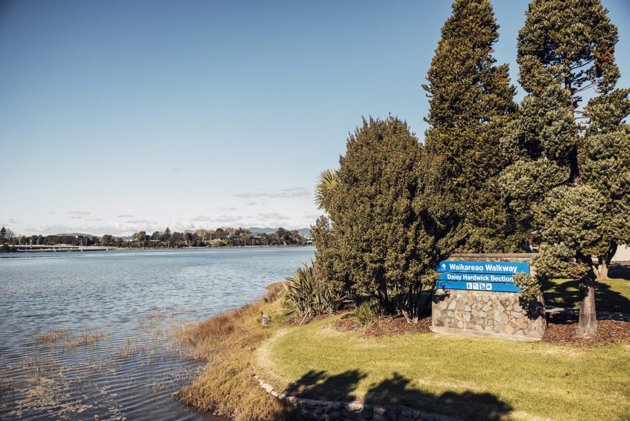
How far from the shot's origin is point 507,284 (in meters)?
13.2

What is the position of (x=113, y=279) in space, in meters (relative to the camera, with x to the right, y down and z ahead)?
(-29.06, 9.95, 56.81)

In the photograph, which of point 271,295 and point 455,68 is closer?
point 455,68

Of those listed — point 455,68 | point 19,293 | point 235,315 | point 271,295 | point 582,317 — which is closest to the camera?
point 582,317

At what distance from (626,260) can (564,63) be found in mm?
36210

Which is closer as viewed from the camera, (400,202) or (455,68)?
(400,202)

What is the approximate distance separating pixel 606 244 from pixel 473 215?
558 cm

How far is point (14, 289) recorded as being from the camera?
45438 mm

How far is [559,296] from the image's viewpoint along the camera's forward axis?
19531 millimetres

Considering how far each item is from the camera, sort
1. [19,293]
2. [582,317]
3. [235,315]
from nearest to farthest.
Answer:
[582,317] → [235,315] → [19,293]

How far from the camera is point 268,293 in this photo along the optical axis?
33281 mm

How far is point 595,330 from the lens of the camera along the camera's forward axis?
39.7 feet

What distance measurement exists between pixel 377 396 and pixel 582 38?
43.4ft

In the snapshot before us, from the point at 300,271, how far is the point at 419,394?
12191 millimetres

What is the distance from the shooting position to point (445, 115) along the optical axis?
18.1 meters

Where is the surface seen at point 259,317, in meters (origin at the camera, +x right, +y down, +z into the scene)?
(-3.23, 6.23, 23.00)

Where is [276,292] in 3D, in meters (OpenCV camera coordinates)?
(-3.28, 6.92, 33.47)

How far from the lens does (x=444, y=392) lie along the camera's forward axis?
9.98 metres

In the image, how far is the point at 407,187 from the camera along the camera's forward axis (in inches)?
582

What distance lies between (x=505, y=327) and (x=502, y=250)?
4.48m

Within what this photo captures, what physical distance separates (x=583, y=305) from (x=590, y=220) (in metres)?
2.96

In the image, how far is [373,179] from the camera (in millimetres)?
15438

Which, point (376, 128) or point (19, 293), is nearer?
point (376, 128)
